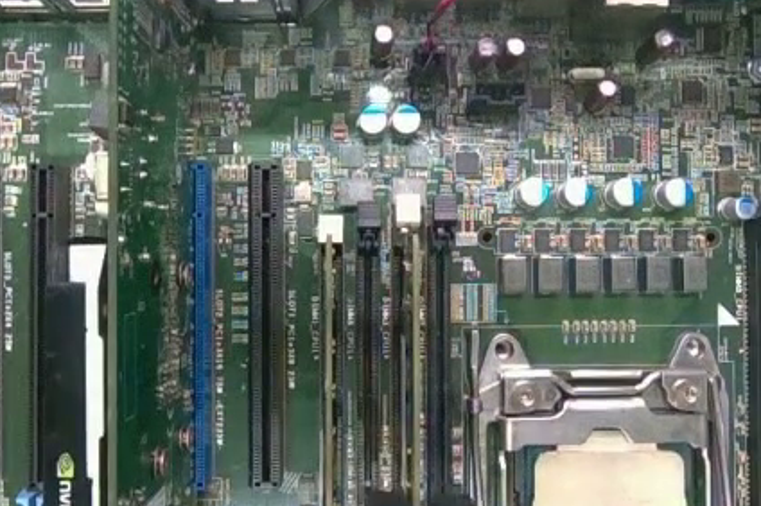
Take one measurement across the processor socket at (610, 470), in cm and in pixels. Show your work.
True size ≈ 7.2 cm
Endpoints: (477, 474), (729, 467)
Size in the image = √((729 − 477)² + (474 − 467)²) = 252 px
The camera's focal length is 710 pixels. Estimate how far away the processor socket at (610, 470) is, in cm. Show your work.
Depth = focal length × true size ÷ size in the image = 710 × 7.2 ÷ 252 = 20.3 cm
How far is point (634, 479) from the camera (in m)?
0.198
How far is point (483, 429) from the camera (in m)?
0.203
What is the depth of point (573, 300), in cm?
20.6
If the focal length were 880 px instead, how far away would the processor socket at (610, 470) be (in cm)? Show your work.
Depth = focal length × true size ÷ size in the image = 880 × 7.2 ÷ 252 = 25.1 cm
